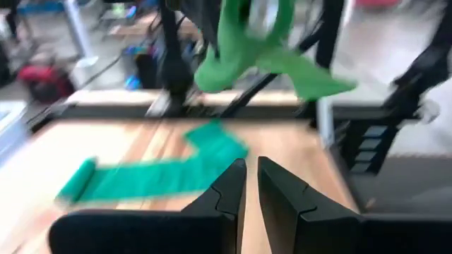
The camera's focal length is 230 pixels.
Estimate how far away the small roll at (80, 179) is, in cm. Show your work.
Real size ≈ 9.6 cm
Endpoints: (65, 200), (95, 160)
Size in the image = √((95 - 65)² + (200 - 160)²) = 50 px
Distance = focal length × real size / size in the image = 230 × 9.6 / 50 = 44.2 cm
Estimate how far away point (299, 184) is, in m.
0.076
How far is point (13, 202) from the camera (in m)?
0.411
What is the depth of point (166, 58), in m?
0.539
